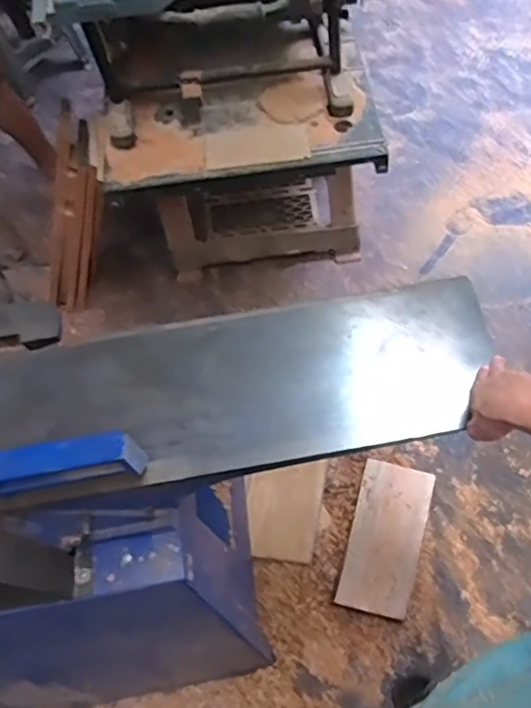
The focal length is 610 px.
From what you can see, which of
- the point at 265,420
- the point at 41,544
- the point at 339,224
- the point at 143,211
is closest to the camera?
the point at 265,420

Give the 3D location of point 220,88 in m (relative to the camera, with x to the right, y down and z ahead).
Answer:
(-0.098, -0.649, 1.592)

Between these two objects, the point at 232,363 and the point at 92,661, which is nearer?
the point at 232,363

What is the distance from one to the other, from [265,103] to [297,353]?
0.940m

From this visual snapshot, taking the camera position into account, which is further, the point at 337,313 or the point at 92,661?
the point at 92,661

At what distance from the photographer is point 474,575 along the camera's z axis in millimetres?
1443

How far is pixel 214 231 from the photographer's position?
2.048m

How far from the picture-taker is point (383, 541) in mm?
1458

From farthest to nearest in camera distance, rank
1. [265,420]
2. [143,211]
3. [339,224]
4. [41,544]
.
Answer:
1. [143,211]
2. [339,224]
3. [41,544]
4. [265,420]

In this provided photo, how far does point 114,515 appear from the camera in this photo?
34.18 inches

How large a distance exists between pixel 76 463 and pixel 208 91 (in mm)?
1169

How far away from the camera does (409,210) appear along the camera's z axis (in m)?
2.113

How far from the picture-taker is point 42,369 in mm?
896

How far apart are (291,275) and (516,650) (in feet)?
5.182

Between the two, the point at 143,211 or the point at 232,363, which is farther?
the point at 143,211

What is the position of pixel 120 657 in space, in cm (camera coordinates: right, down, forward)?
(-24.2, 52.4, 107.4)

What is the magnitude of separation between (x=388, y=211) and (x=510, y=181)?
0.475 m

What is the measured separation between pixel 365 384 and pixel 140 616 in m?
0.506

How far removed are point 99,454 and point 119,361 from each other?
197 mm

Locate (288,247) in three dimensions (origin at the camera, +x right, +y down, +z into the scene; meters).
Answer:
(0.086, -0.337, 2.014)

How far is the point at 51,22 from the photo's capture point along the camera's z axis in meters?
1.281

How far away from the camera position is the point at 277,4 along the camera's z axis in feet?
4.239

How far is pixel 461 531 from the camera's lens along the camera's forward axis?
1502mm
